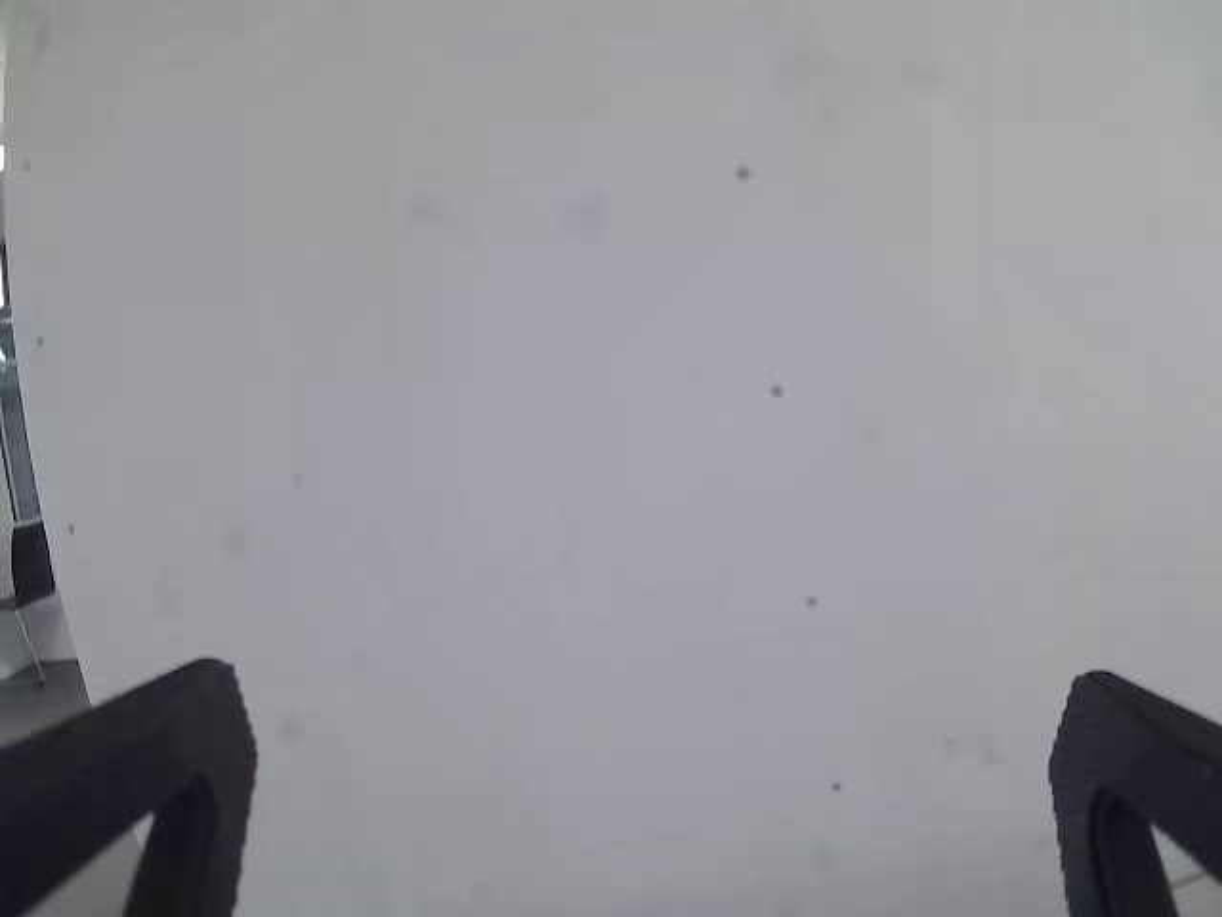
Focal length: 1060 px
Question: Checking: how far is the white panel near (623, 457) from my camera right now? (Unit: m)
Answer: 0.477

